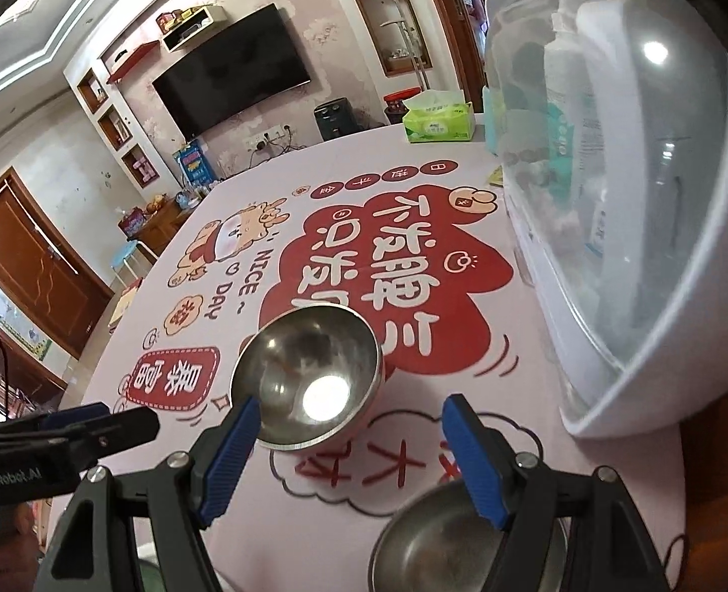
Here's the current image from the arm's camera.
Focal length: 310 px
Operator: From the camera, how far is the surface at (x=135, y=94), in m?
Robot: 1.541 meters, roughly.
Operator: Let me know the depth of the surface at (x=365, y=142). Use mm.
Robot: I'd say 660 millimeters.
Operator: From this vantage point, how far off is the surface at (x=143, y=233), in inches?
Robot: About 79.7 inches.
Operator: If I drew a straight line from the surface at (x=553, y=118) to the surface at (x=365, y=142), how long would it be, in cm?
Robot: About 54.9 centimeters, straight-line.
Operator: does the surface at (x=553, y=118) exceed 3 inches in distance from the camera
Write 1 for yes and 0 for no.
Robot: 1
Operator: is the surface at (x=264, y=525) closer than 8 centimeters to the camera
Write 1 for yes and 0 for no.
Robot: 0
